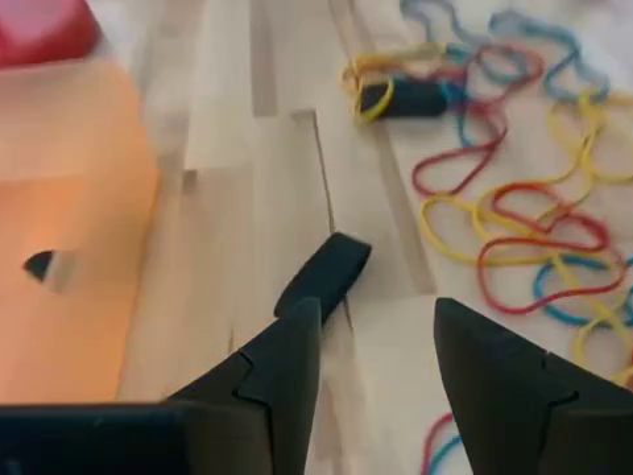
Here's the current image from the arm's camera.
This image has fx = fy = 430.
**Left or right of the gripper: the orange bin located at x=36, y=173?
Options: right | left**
left

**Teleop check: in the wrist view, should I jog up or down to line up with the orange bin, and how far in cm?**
up by 0.5 centimeters

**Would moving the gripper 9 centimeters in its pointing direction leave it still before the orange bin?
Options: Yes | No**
Yes

